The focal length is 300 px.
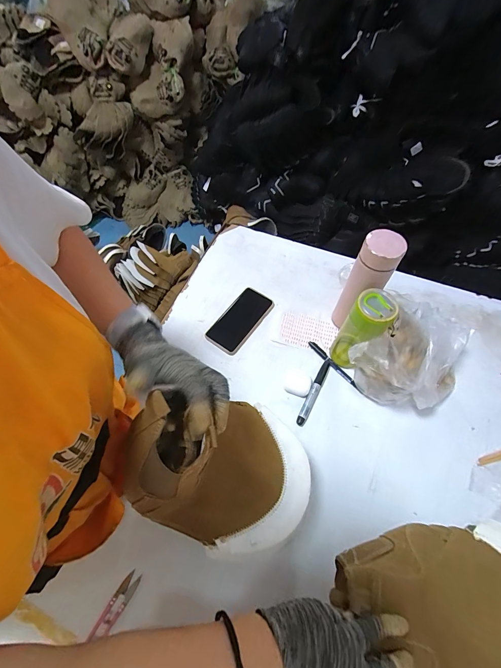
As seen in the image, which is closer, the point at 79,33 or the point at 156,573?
the point at 156,573

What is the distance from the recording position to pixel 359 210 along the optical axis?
4.564ft

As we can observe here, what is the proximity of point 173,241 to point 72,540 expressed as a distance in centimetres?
152.8

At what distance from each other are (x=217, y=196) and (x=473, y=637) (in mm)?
1823

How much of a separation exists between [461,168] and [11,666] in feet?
5.69

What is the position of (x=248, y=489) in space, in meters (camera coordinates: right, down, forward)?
(-0.004, 0.204, 0.408)

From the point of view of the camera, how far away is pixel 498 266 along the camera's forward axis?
132.5cm

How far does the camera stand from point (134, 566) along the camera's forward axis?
476 mm

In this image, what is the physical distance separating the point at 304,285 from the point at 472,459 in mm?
459

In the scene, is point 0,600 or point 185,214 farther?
point 185,214

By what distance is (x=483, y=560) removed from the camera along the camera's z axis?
40.5 centimetres

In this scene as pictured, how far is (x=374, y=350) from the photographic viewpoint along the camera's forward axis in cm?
47.2

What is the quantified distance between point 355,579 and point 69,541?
36.1 cm

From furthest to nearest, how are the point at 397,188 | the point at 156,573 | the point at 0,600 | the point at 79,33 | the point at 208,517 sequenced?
the point at 79,33 > the point at 397,188 > the point at 156,573 > the point at 208,517 > the point at 0,600

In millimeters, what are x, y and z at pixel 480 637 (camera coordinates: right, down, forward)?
(257, 339, 364)

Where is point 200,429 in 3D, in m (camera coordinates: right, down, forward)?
(-0.048, 0.092, 0.295)

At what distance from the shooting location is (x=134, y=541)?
1.650 feet

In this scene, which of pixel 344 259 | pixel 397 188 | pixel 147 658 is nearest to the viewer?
pixel 147 658

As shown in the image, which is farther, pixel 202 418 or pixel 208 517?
pixel 208 517

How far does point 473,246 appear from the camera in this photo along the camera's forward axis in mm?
1362

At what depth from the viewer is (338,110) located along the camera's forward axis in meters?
1.40

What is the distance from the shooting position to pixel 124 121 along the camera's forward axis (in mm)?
1639

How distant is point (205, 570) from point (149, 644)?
25.2cm
